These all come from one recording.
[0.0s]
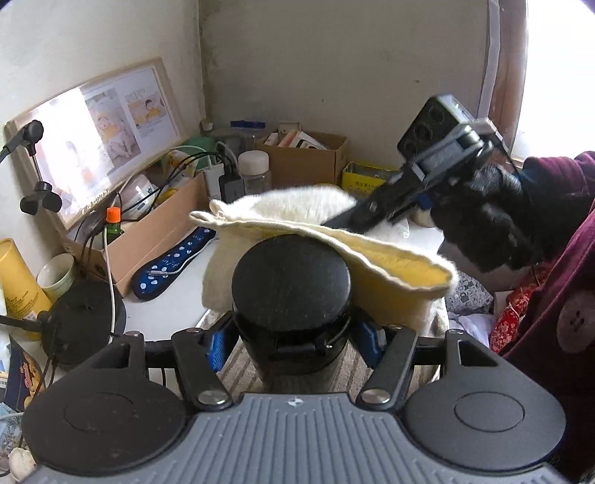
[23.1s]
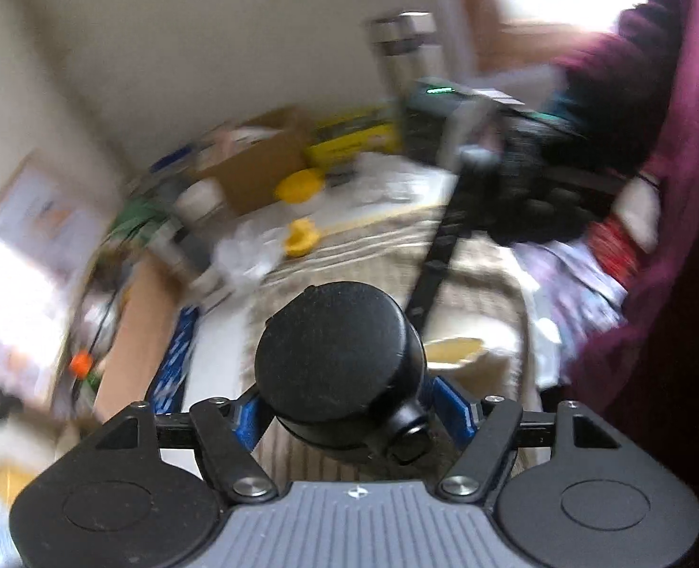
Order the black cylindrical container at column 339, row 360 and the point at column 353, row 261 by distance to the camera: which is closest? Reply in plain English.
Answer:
The black cylindrical container at column 339, row 360 sits closer.
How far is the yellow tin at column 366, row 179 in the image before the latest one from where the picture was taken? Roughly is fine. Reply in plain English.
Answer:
Roughly 0.57 m.
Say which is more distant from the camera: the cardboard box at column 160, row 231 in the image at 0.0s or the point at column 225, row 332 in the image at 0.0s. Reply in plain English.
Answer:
My answer is the cardboard box at column 160, row 231 in the image at 0.0s.
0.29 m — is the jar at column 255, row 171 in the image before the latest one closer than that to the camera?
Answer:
No
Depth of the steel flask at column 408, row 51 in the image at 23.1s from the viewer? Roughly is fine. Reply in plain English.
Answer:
Approximately 0.39 m.
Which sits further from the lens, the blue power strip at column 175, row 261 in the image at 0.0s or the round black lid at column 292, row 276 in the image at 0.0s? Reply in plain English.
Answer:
The blue power strip is further.
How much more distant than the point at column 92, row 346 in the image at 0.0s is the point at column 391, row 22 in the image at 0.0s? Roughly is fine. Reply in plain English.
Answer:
Around 0.14 m, I think.
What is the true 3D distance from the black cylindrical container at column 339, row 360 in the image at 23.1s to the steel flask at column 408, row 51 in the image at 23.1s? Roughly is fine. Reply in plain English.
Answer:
Around 0.44 m.
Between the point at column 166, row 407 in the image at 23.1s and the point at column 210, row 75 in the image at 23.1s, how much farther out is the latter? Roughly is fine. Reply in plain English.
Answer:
Around 0.13 m, I think.
